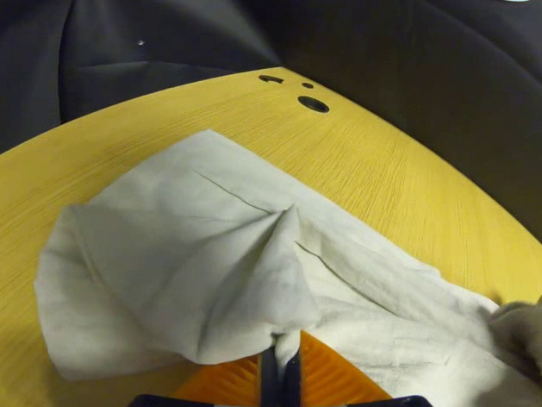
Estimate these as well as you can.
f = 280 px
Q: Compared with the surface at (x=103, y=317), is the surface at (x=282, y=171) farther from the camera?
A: Yes.
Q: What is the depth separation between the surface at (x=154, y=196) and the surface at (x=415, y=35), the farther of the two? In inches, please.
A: Around 4.9 inches, I think.
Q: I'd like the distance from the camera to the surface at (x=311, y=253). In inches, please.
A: I'd estimate 7.0 inches.
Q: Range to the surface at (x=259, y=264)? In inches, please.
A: Around 5.7 inches.
